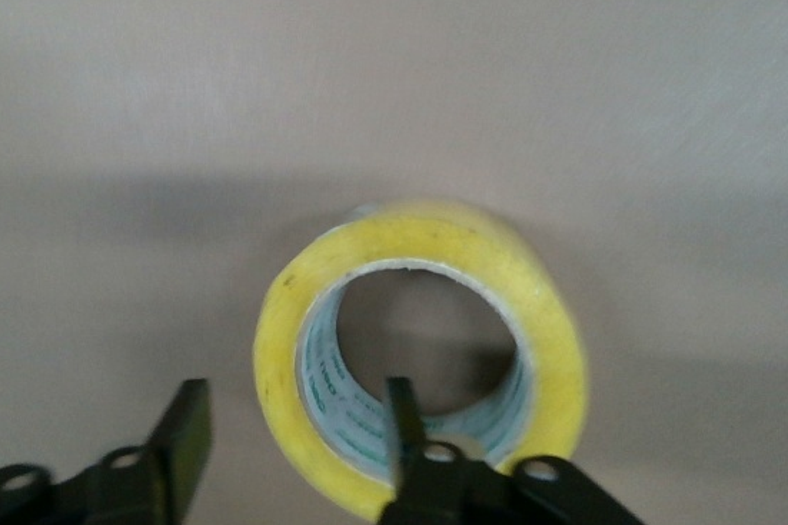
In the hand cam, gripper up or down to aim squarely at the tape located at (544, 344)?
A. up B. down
A. up
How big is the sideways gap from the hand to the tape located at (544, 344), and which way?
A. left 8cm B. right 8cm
B. right 8cm
